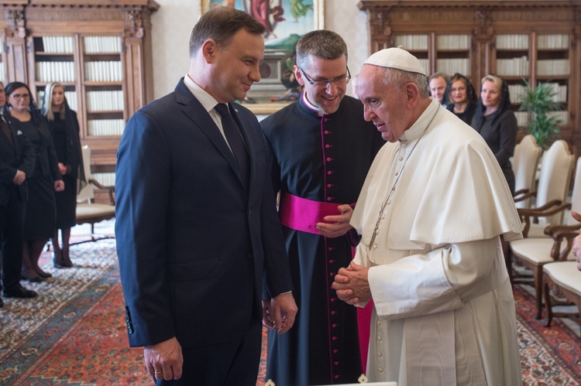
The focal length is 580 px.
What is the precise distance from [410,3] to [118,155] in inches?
283

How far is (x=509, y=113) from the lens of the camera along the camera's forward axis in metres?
4.93

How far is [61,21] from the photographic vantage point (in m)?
7.88

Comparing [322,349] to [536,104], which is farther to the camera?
[536,104]

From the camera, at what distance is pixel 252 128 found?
1.88m

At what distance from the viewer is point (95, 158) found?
8039 mm

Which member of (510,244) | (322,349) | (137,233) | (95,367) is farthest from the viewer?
(510,244)

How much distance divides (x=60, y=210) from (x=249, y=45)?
15.1 feet

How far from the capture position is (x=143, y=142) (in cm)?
153

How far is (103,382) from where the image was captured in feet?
10.6

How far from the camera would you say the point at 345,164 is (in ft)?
8.08

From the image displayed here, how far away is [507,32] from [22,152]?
21.4ft

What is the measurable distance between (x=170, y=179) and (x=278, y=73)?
6.93 metres

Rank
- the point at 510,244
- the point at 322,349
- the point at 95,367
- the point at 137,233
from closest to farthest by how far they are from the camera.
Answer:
1. the point at 137,233
2. the point at 322,349
3. the point at 95,367
4. the point at 510,244

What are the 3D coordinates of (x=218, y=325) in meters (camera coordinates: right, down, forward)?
(-0.21, 0.38, 1.67)

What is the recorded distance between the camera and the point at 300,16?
324 inches

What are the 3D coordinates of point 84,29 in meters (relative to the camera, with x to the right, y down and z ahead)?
(-2.80, -2.23, 7.92)

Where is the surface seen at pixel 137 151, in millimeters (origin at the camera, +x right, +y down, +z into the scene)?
(-400, -109, 1528)

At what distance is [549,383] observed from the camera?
3.06m

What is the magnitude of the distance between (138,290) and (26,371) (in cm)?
232

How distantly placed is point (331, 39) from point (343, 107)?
40cm

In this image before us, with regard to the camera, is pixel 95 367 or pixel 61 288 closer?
pixel 95 367

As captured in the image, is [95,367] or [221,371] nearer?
[221,371]
